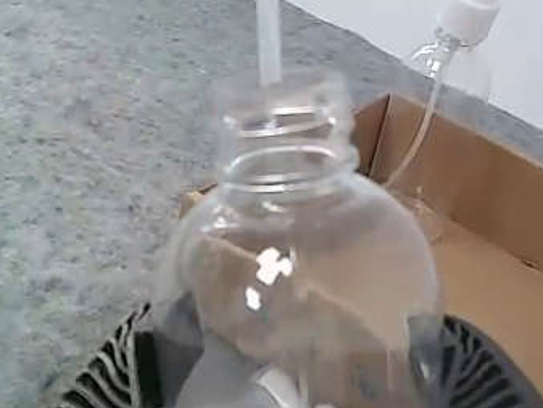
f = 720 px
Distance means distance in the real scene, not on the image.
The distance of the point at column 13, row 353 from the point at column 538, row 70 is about 366 mm.
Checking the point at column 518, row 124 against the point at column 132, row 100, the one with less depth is the point at column 132, row 100.
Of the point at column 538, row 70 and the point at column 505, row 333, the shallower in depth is the point at column 505, row 333.
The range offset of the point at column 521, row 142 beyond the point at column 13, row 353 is 200 mm.
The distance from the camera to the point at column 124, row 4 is 522 mm.
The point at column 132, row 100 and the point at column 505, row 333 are 240 mm apart.
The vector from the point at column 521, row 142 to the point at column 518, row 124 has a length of 25 mm.
